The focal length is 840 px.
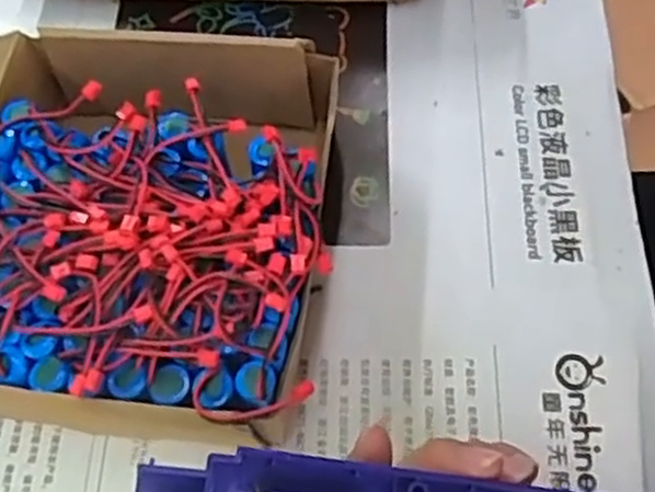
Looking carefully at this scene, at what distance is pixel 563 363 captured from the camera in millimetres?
344

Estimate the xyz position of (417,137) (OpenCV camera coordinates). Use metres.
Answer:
(0.043, -0.051, 0.394)

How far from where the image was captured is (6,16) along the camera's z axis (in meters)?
0.43

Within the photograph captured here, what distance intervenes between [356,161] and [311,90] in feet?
0.13

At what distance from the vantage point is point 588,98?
0.39 meters

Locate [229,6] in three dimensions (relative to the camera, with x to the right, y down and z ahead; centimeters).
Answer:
(-5.2, -12.7, 43.4)

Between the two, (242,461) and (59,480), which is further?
(59,480)

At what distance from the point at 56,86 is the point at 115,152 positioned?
78 millimetres

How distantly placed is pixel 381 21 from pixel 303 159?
142mm

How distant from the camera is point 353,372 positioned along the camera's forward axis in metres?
0.35

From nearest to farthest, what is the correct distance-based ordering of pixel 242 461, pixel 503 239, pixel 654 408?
pixel 242 461
pixel 654 408
pixel 503 239

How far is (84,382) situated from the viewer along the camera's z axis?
294 mm

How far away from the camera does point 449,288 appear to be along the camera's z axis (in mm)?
362

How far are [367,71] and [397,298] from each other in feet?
0.41

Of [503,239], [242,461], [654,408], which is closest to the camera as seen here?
[242,461]

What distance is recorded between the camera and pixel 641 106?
79.0cm

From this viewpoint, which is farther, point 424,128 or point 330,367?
point 424,128

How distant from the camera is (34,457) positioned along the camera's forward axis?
0.34 m

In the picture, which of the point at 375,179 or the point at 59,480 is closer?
the point at 59,480

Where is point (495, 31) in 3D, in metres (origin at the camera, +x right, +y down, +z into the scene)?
(0.085, -0.108, 0.416)

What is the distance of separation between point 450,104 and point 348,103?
5.0 cm

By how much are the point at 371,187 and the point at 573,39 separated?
5.03 inches

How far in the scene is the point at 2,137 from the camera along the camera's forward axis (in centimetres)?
35.0
